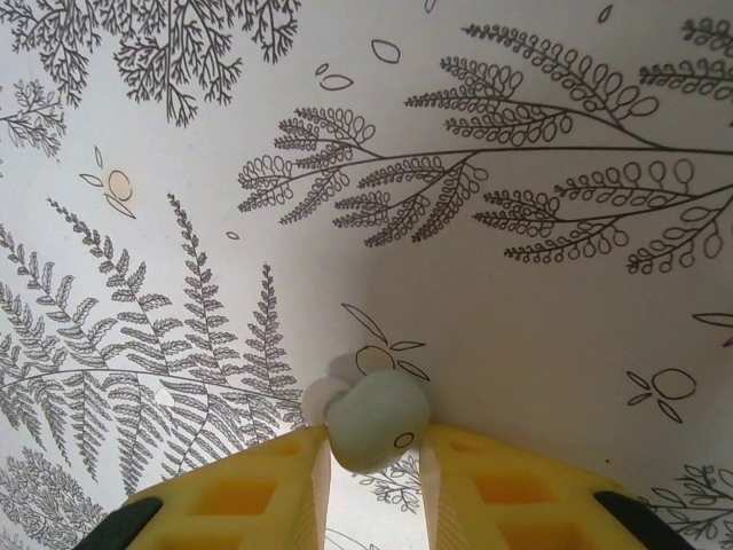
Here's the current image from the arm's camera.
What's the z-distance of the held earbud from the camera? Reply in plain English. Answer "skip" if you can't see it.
The scene depth at the held earbud is 8.6 cm.

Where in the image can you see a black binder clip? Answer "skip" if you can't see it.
skip

